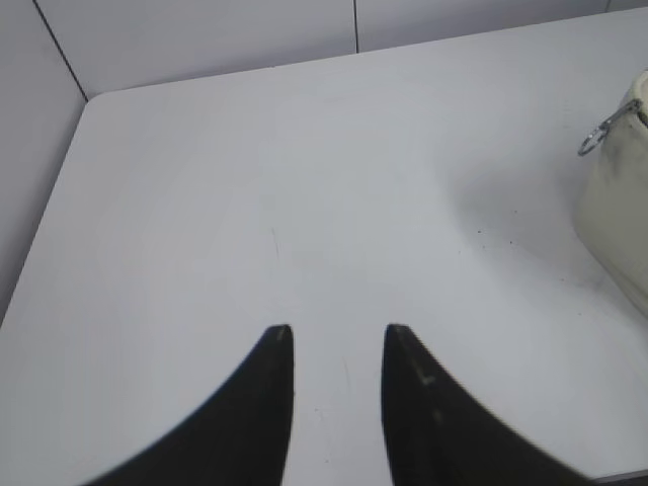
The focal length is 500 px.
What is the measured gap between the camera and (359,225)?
0.495m

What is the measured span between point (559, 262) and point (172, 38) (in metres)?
0.557

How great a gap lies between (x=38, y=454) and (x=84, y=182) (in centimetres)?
30.8

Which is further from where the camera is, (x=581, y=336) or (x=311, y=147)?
(x=311, y=147)

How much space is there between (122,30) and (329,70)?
279 mm

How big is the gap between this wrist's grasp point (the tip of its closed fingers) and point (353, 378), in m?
0.277

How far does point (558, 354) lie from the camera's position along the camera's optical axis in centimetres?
38.7

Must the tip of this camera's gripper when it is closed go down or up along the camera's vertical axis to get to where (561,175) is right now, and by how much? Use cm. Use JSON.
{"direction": "up", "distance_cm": 8.8}

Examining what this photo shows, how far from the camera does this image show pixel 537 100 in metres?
0.620

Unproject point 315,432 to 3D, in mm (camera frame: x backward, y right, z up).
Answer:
(-357, -8, -146)

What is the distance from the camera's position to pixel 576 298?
42.1 cm

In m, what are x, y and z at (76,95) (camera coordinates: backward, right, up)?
(-0.691, -0.345, 0.184)

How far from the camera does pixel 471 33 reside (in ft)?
2.530

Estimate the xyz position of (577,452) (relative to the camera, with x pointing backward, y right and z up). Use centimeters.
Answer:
(-33.7, 16.9, -15.0)

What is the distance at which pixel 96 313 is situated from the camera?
44.5 centimetres

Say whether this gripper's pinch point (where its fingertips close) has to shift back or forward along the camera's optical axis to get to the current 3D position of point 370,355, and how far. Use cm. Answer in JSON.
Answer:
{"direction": "forward", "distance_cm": 27.6}

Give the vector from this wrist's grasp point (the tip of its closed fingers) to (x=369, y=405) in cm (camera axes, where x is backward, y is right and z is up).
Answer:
(-24.8, 2.9, -9.8)

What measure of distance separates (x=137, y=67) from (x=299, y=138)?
27.5cm

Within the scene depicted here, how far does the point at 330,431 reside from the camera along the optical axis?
1.172ft

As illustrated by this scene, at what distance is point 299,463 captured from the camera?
34.4cm

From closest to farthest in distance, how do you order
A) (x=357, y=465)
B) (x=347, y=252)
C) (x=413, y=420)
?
(x=413, y=420) < (x=357, y=465) < (x=347, y=252)

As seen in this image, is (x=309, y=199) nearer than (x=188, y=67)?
Yes

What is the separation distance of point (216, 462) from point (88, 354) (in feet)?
1.316

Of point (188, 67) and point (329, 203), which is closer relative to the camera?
point (329, 203)

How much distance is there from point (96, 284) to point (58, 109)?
296 millimetres

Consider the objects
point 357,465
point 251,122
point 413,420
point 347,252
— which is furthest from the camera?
point 251,122

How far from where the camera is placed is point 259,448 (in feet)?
0.257
